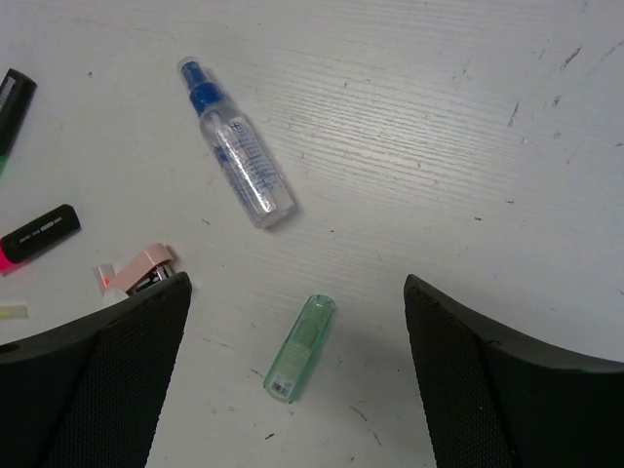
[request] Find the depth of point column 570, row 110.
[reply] 23 cm.
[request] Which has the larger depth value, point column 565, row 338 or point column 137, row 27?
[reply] Point column 137, row 27.
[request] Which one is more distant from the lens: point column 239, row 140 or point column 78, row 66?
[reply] Point column 78, row 66.
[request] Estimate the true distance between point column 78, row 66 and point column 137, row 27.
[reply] 6 cm.
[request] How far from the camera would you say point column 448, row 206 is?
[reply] 25 cm.
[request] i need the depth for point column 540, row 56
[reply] 23 cm.
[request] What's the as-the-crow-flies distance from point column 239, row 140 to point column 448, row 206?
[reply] 15 cm.
